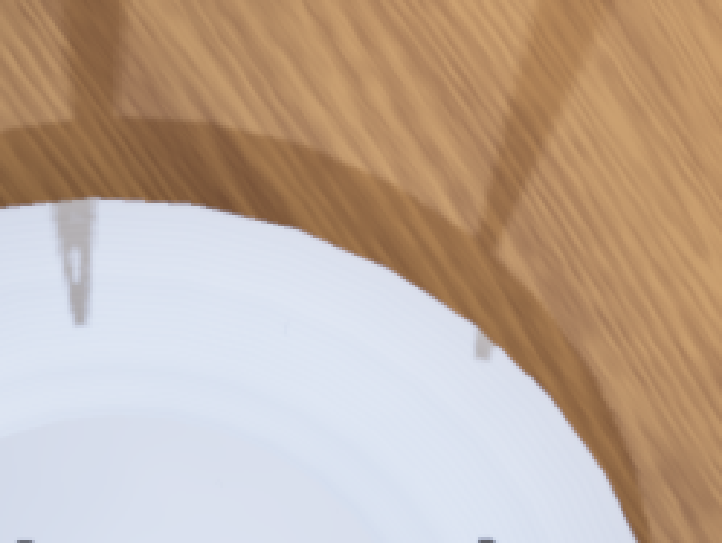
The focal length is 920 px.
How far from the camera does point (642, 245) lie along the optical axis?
0.23 meters

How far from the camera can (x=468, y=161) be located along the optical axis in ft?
0.73

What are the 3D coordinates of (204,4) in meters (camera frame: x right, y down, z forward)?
(-0.036, -0.062, 0.209)

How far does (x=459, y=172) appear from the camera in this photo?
0.736ft

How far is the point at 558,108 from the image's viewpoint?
22.3 cm

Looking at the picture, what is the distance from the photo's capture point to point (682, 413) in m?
0.24

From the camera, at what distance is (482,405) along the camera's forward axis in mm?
221

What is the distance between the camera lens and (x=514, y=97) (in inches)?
8.71

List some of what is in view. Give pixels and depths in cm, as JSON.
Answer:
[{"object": "plate", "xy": [163, 489], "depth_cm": 23.0}]

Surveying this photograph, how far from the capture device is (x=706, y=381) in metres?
0.24

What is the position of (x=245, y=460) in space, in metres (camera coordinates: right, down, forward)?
(-0.029, 0.047, 0.230)
